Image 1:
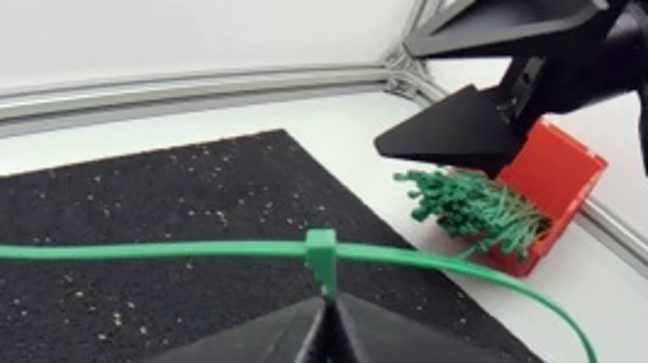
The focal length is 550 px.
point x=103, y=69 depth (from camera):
61.7 centimeters.
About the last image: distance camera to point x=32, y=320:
35.2 centimeters.
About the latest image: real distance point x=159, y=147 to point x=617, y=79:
48.4 centimeters.
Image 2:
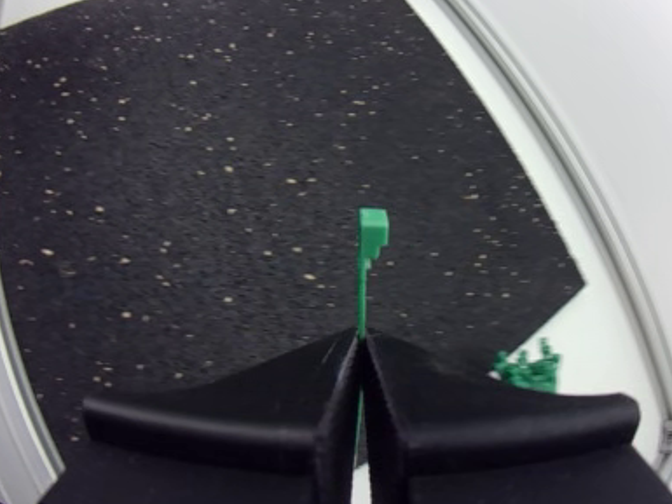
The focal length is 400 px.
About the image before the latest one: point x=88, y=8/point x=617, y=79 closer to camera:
Point x=617, y=79.
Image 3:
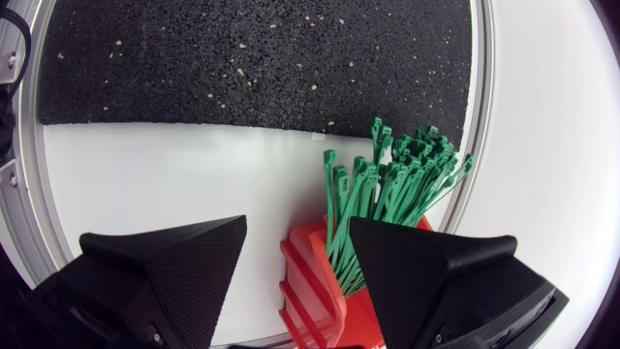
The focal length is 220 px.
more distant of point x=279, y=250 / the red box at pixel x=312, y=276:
Point x=279, y=250.
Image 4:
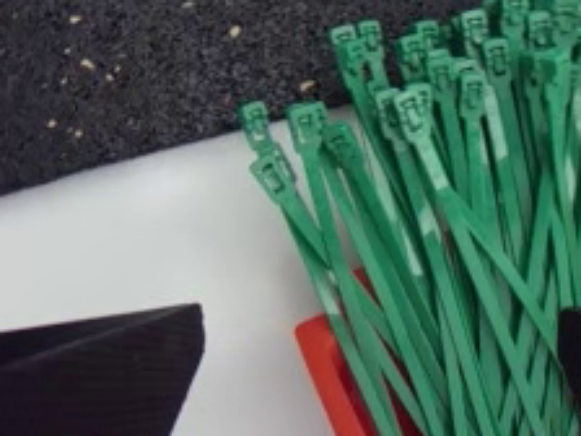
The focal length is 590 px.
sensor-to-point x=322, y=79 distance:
24.3 centimeters.
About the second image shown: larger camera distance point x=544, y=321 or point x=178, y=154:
Point x=544, y=321.
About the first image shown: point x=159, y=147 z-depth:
60.8 centimeters.
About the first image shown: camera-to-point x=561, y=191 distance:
69.7 centimeters.
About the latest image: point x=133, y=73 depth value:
23.6 centimeters.
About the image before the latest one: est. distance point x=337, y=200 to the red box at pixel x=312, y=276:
8.0 centimeters.
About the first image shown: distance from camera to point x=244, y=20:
72.0 centimeters.
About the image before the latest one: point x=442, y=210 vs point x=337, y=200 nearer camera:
Point x=337, y=200.
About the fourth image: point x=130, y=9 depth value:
23.4 centimeters.
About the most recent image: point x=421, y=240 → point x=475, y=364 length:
5.1 centimeters.
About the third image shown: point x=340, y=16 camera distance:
17.0 centimeters.
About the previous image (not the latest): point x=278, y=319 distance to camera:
28.7 centimeters.
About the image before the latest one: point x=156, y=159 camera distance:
15.2 centimeters.
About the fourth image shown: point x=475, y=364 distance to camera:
19.4 centimeters.
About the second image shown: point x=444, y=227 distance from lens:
40.2 centimeters.
